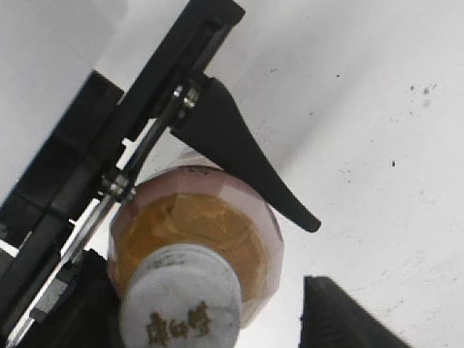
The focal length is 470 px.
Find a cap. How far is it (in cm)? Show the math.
Location: (182, 306)
Edges: (120, 311), (241, 311)
Size in the image = 241 - 120 = 121 px
Physical size ≈ 3.0 cm
Depth = focal length * physical size / size in the image = 470 * 3.0 / 121 = 11.7 cm
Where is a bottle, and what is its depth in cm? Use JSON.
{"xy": [196, 247], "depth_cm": 13.0}
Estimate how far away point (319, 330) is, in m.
0.10
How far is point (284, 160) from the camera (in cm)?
32.6
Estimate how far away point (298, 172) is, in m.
0.33
